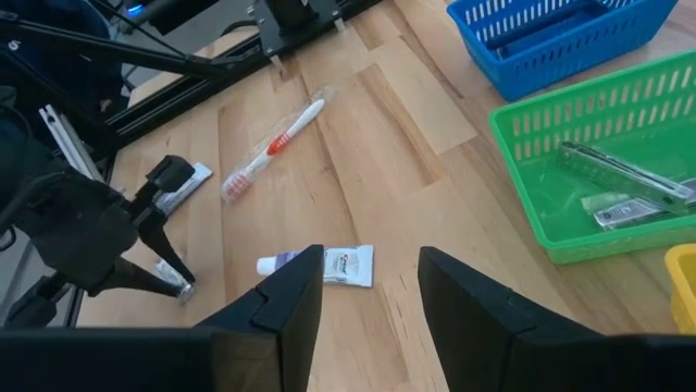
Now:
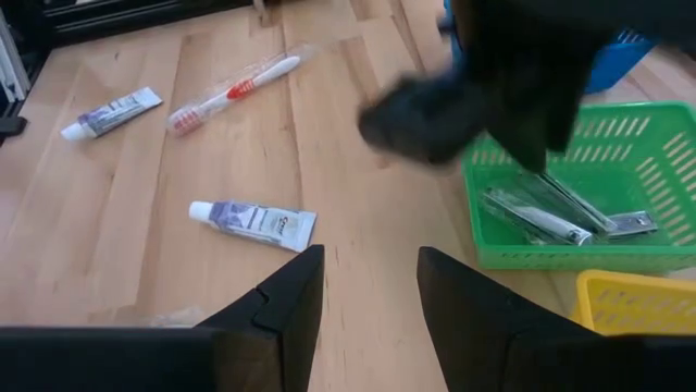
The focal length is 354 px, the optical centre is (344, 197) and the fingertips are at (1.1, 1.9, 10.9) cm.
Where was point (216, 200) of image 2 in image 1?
[279, 253]
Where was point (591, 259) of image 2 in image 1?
[672, 234]
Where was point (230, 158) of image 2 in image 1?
[282, 210]
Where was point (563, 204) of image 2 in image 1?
[625, 179]
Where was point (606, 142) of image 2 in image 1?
[661, 99]
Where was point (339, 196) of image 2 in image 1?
[392, 223]
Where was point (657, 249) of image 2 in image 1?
out of view
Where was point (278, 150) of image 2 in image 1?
[324, 192]
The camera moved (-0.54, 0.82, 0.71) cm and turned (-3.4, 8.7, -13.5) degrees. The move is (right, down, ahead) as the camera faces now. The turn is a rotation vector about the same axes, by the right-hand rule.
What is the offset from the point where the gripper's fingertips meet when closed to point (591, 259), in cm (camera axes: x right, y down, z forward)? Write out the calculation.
Match in image 1: (672, 234)
Lens distortion: small, but there's too little parallax to triangulate reliably
Depth ~ 20.4 cm
Right of the camera ~ 14.4 cm
Down from the camera ~ 3.6 cm
Offset = (right, down, depth) - fingertips = (14.4, 3.6, 20.4) - (1.1, 1.9, 10.9) = (13.3, 1.7, 9.5) cm
If I closed now, would that point be between the fingertips? no
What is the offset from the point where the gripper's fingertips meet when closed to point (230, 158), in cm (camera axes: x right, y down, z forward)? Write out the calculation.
Match in image 1: (282, 210)
Lens distortion: small
Corrected for the turn = (282, 210) rotated by (3.4, -8.7, 13.5) degrees = (226, 167)
Parallax in y = 167 - 158 = 9 px, too small to triangulate
Depth ~ 33.9 cm
Right of the camera = (x - centre x) * depth / focal length = (230 - 344) * 33.9 / 354 = -10.9 cm
Down from the camera = (y - centre y) * depth / focal length = (158 - 197) * 33.9 / 354 = -3.7 cm
Offset = (right, down, depth) - fingertips = (-10.9, -3.7, 33.9) - (1.1, 1.9, 10.9) = (-12.0, -5.6, 23.0) cm
If I closed now, would that point be between the fingertips? no
